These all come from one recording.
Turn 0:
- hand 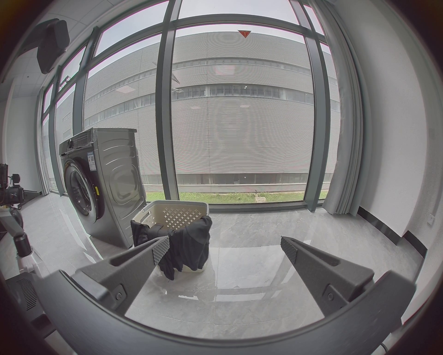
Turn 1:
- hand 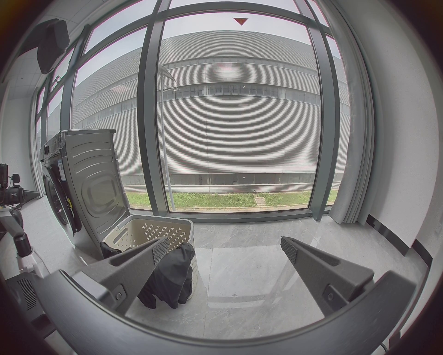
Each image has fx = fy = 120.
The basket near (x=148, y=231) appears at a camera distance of 22.0 inches.
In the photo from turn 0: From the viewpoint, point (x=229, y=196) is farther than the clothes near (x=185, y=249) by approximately 31.5 inches.
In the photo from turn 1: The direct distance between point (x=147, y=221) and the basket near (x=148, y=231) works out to 2.7 inches.
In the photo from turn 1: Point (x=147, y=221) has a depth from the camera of 21.4 inches.
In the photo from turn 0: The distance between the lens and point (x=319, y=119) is 35.1 inches.
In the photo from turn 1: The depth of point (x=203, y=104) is 31.8 inches.
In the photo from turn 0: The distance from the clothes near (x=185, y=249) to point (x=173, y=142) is 37.3 inches.
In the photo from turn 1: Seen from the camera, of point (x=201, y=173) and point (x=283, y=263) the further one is point (x=201, y=173).
